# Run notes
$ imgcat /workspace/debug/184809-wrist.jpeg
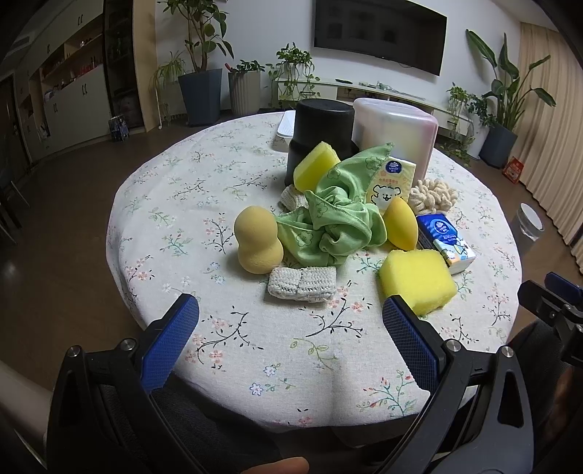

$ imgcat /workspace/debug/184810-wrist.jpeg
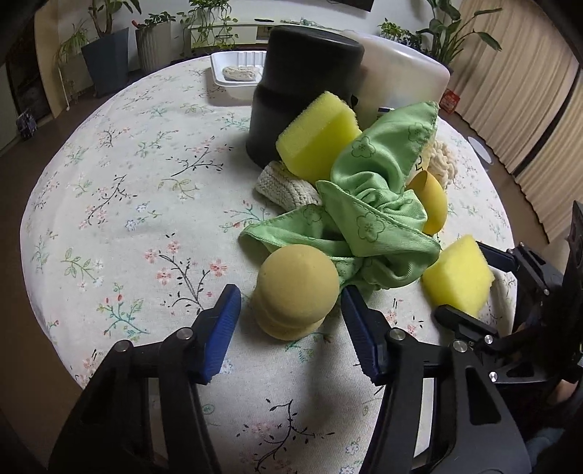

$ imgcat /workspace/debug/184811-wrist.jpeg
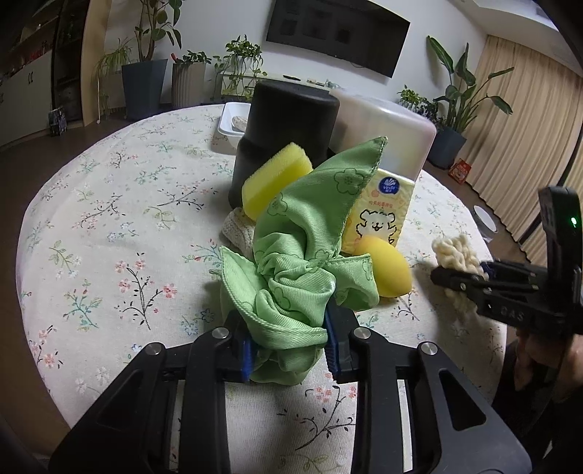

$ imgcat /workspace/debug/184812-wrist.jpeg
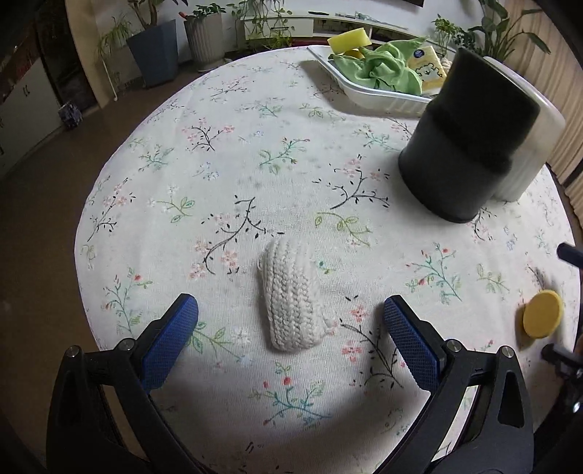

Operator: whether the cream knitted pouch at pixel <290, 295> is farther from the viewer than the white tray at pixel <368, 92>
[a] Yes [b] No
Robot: b
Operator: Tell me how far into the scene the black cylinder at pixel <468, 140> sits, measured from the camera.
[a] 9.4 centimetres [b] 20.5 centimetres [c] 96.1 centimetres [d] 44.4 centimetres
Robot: a
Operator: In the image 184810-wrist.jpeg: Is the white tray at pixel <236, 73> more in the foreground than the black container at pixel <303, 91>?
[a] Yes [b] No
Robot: b
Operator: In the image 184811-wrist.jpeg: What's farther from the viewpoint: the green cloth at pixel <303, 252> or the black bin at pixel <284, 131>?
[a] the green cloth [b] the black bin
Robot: b
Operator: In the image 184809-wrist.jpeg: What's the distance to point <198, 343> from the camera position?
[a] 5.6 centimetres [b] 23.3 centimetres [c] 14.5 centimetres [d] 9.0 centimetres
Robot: c
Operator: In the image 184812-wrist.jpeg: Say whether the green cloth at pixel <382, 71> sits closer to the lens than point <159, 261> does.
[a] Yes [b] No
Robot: b
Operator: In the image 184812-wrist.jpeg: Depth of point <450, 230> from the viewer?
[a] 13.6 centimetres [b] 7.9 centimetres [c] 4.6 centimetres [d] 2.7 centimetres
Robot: a
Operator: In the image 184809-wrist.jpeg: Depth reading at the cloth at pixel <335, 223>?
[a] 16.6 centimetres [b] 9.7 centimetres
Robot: a
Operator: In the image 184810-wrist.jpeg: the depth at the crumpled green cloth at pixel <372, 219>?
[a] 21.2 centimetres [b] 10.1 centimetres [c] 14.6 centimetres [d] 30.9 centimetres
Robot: b
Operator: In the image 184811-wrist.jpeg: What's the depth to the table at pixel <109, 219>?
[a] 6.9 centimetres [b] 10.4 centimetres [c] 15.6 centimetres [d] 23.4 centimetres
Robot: c
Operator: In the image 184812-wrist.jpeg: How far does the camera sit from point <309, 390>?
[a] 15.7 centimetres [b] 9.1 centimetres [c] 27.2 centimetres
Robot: b
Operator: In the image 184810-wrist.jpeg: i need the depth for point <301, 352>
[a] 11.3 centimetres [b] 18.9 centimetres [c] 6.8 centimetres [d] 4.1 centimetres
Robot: a
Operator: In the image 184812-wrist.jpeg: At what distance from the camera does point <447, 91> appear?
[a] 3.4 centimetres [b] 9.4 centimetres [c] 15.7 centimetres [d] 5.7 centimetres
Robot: b
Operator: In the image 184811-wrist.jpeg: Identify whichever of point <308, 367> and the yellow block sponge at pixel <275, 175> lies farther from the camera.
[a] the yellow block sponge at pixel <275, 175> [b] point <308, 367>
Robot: a
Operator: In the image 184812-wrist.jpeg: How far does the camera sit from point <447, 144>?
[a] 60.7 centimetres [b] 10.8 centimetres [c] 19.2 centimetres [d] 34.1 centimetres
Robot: b
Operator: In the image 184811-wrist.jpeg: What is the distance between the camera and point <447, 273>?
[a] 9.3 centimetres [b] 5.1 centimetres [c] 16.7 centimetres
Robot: c
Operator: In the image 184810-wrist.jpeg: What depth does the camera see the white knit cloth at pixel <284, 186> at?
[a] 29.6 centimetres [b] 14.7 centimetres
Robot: b
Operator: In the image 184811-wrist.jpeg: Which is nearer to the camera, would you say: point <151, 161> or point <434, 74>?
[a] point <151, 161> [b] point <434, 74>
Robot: a
